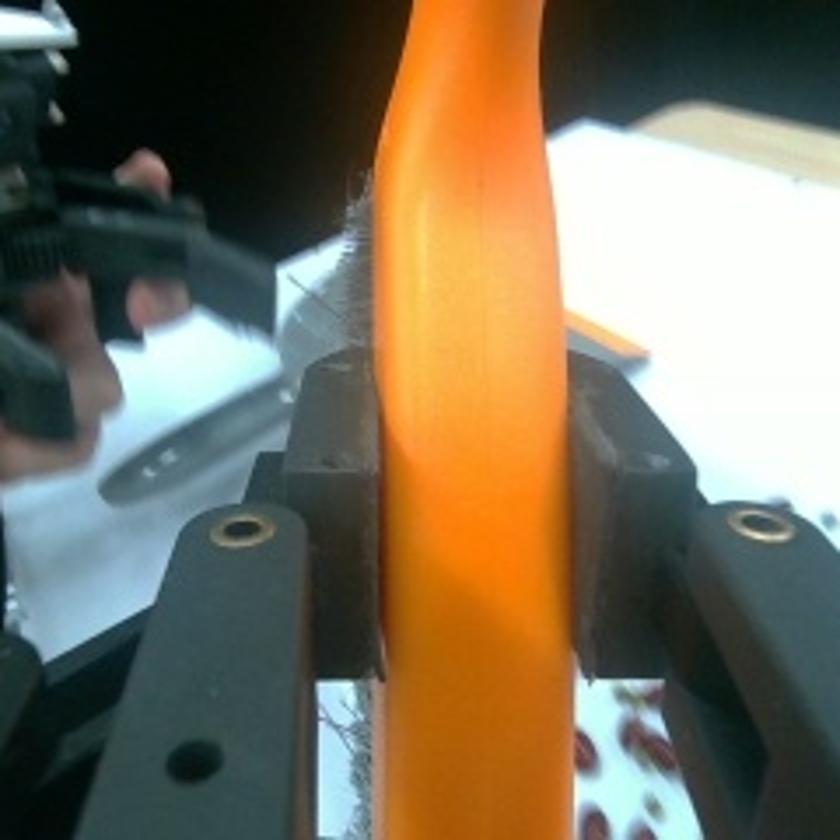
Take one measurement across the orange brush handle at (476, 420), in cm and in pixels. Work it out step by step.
Actual size ≈ 2.1 cm
Edges: (383, 420), (565, 420)
Size in pixels = 565 - 383 = 182 px
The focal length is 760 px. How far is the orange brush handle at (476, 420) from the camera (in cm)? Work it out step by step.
Distance = focal length · actual size / size in pixels = 760 · 2.1 / 182 = 8.8 cm
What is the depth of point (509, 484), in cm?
8.6
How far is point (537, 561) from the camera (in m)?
0.09
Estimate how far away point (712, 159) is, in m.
0.49
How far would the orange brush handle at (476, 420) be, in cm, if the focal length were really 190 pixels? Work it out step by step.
Distance = focal length · actual size / size in pixels = 190 · 2.1 / 182 = 2.2 cm
